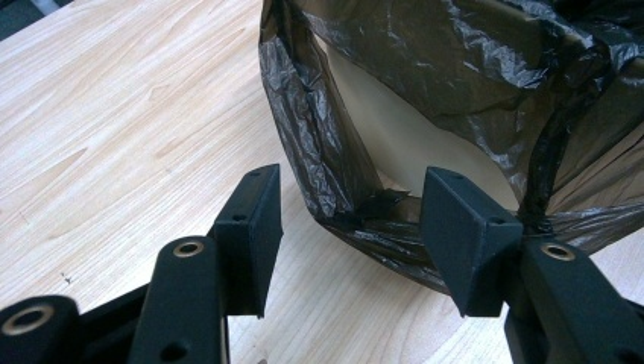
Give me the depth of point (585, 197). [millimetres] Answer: 116 mm
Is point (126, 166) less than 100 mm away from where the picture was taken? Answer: No
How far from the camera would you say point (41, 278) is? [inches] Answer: 8.6 in
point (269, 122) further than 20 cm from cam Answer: Yes
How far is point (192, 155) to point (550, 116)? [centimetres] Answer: 22.9 cm
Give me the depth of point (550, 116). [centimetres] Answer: 10.0 cm
